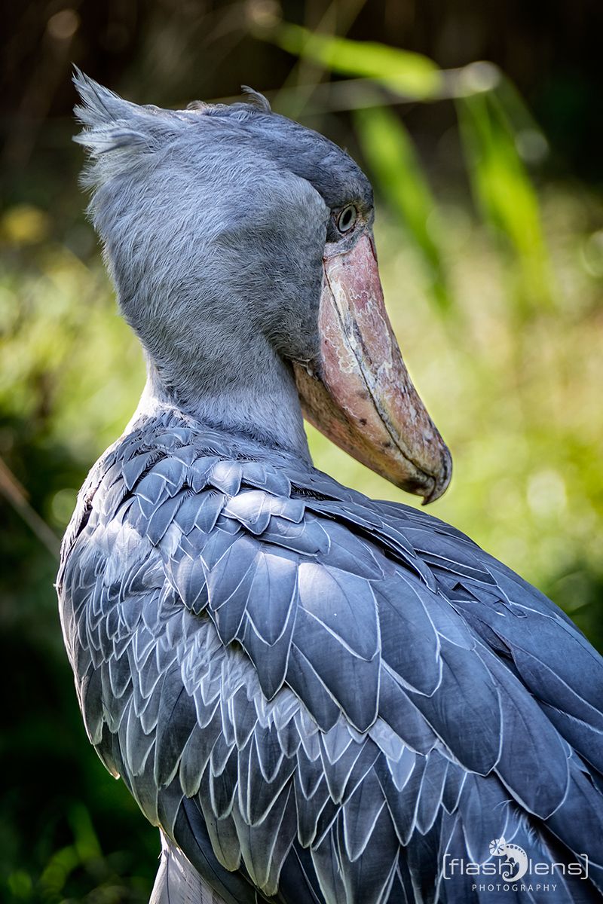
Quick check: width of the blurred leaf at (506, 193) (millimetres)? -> 52 millimetres
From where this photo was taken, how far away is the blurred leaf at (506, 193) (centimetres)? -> 144.9 centimetres
